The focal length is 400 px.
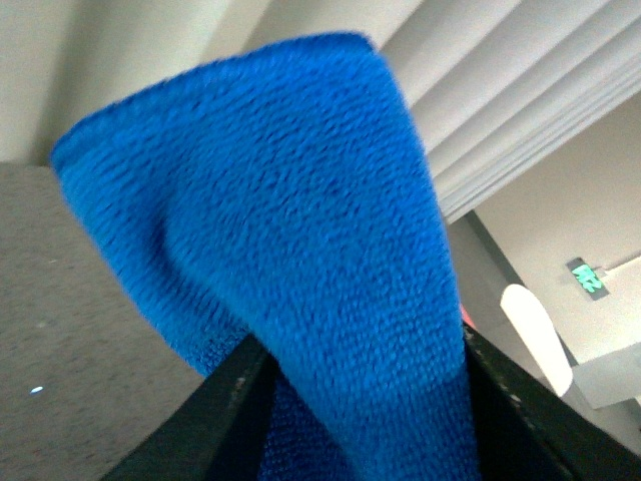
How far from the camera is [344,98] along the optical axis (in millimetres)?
76

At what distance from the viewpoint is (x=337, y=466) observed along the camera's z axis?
89mm

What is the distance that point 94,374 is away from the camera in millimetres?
335

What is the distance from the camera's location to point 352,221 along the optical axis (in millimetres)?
77

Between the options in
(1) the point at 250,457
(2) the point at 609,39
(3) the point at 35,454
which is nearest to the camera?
(1) the point at 250,457

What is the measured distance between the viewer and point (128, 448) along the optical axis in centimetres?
31.9

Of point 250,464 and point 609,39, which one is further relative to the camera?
point 609,39

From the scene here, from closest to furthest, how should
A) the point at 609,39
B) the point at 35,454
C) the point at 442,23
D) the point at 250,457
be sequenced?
1. the point at 250,457
2. the point at 35,454
3. the point at 442,23
4. the point at 609,39

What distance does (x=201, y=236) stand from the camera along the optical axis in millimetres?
81

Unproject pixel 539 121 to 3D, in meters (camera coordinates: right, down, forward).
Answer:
(0.430, -0.245, 0.778)

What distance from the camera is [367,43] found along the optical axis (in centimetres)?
8.0

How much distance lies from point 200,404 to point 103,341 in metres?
0.341

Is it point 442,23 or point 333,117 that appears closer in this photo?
point 333,117

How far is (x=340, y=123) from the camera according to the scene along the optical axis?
0.076 meters

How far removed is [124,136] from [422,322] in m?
0.067

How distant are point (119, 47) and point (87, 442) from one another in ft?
1.113

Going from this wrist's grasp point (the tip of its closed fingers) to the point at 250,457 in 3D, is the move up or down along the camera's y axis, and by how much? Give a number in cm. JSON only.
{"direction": "down", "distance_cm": 1.8}

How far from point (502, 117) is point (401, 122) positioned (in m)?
0.745

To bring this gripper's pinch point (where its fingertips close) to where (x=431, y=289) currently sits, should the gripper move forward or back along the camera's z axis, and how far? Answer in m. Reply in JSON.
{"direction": "back", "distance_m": 0.024}

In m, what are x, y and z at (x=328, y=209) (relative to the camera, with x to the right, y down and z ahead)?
(0.001, -0.007, 0.077)

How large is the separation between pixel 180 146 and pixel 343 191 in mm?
33

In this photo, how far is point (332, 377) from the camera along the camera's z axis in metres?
0.078

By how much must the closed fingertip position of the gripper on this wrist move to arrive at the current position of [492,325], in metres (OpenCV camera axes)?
(0.390, 0.160, 0.821)

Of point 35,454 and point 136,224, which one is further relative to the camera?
point 35,454

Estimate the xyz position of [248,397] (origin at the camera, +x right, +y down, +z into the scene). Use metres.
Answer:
(-0.013, 0.026, 0.070)

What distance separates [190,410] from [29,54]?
0.365 m

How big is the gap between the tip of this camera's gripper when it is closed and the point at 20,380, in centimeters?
32.0
